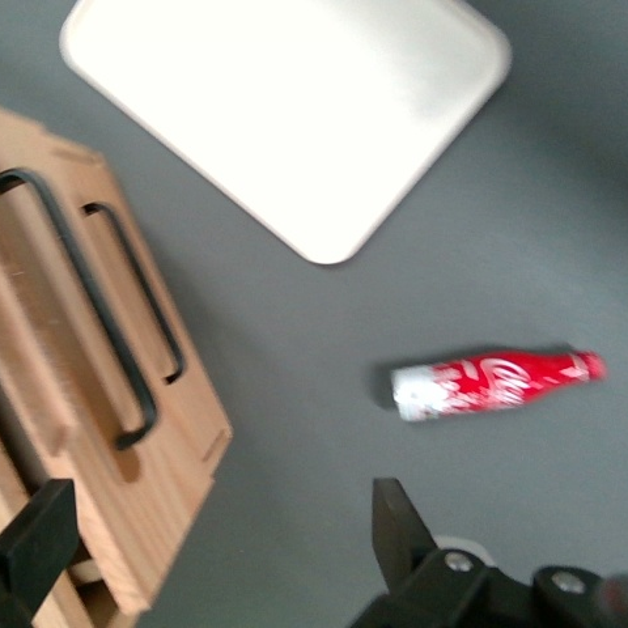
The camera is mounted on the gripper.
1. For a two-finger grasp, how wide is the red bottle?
About 53 millimeters
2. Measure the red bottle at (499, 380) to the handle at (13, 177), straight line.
About 436 millimeters
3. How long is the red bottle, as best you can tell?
About 204 millimeters
